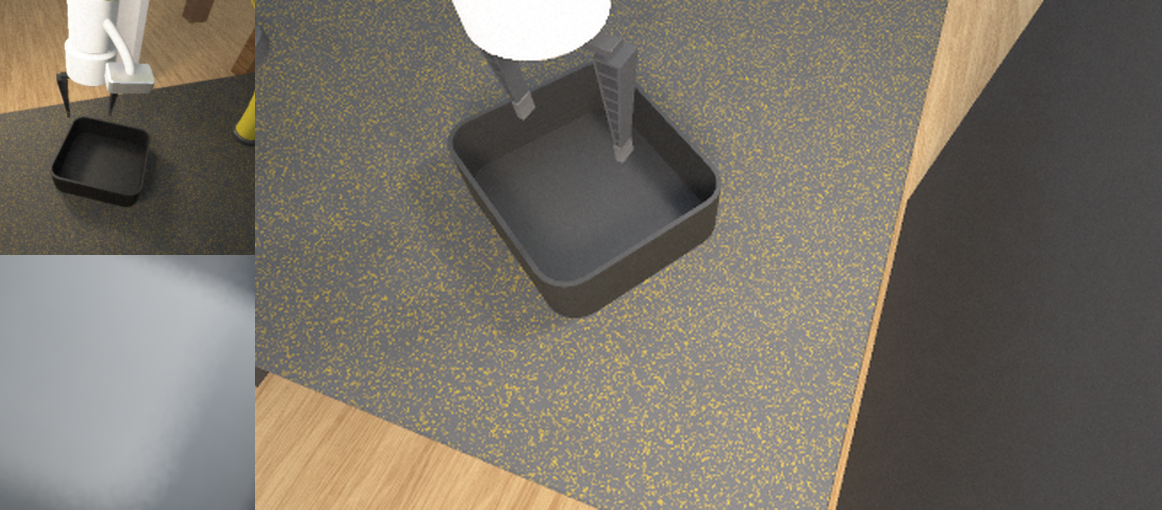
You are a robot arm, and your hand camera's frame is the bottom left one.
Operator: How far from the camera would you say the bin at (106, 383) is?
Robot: 0.302 m
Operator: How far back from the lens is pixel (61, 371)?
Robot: 0.299 m
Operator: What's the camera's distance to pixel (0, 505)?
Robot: 0.304 m
